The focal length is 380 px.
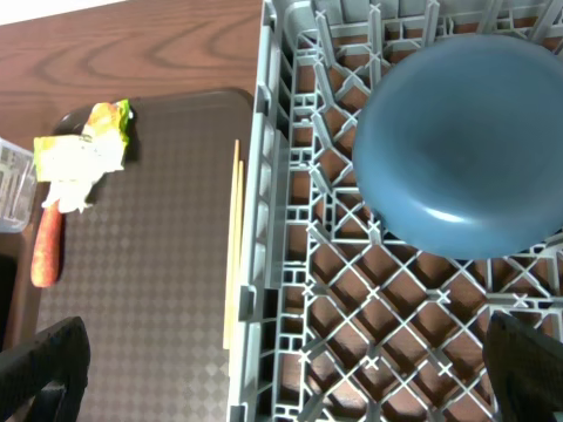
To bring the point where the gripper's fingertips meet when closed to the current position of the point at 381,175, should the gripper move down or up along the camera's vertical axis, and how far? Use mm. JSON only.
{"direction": "up", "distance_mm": 64}

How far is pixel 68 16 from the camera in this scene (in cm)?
60.4

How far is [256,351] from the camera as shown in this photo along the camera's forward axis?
1.104 ft

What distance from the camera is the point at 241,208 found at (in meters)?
0.444

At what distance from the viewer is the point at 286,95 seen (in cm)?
43.2

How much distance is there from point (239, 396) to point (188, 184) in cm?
25.8

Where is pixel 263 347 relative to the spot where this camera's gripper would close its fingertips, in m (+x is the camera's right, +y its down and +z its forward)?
(-0.019, 0.095, 0.265)

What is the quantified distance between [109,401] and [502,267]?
0.444m

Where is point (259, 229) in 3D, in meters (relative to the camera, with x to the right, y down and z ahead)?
(-0.020, 0.017, 0.356)

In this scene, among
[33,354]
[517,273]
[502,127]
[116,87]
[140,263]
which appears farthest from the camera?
[116,87]

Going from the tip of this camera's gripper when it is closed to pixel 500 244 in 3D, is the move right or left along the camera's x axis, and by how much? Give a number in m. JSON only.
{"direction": "right", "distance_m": 0.164}

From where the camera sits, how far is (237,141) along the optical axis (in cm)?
46.5

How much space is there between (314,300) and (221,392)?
14.0cm

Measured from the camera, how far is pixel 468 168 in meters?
0.283

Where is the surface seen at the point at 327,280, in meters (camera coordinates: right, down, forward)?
(0.049, 0.073, 0.397)

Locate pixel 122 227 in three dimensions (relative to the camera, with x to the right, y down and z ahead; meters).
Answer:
(-0.199, 0.021, 0.483)

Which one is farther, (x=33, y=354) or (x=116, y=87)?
(x=116, y=87)

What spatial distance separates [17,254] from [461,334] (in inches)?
21.84

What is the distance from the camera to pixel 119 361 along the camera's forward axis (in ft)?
1.457

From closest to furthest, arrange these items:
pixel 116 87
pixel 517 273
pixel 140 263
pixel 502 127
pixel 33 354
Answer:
pixel 33 354 → pixel 502 127 → pixel 517 273 → pixel 140 263 → pixel 116 87

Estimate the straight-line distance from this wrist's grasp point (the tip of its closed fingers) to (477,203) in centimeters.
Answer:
23.6

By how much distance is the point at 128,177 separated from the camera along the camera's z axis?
49.8cm

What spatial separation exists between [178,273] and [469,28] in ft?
1.402

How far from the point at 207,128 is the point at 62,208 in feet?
0.711

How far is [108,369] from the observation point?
0.445 meters

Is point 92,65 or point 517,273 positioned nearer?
point 517,273

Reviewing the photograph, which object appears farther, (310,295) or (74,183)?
(74,183)
